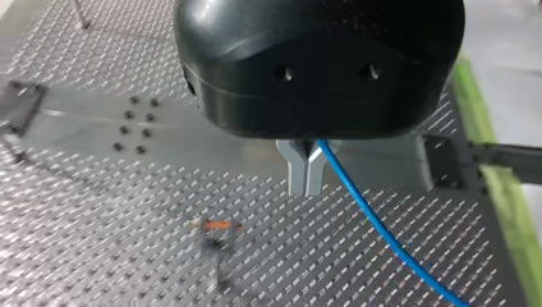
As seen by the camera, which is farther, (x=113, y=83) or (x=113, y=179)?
(x=113, y=83)

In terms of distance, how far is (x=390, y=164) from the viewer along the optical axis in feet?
1.906

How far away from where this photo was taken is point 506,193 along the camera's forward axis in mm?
582

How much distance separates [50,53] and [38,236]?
0.318 m

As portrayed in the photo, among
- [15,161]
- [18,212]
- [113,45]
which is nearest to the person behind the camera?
[18,212]

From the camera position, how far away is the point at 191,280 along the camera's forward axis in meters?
0.446

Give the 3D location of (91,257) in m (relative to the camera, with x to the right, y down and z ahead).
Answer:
(-0.210, 0.110, 0.448)

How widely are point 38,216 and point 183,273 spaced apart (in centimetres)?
18.8

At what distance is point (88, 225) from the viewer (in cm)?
46.8

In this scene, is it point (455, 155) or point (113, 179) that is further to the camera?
point (455, 155)

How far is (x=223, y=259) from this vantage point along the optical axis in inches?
18.34

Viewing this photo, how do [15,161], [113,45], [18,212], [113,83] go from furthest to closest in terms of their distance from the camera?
[113,45] → [113,83] → [15,161] → [18,212]

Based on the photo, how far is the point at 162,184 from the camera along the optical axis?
20.16 inches

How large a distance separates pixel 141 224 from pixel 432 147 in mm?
439

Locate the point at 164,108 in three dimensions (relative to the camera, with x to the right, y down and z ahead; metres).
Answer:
(-0.166, -0.081, 0.586)

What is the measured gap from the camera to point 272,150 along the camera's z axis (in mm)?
567

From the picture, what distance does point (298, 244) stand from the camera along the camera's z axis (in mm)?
487

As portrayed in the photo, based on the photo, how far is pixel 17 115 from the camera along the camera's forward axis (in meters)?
0.539

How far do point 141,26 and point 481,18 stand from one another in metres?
0.704

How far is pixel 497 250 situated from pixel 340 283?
0.228 metres

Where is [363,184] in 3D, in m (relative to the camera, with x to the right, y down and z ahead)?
(0.127, 0.033, 0.553)

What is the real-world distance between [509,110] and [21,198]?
0.766 meters
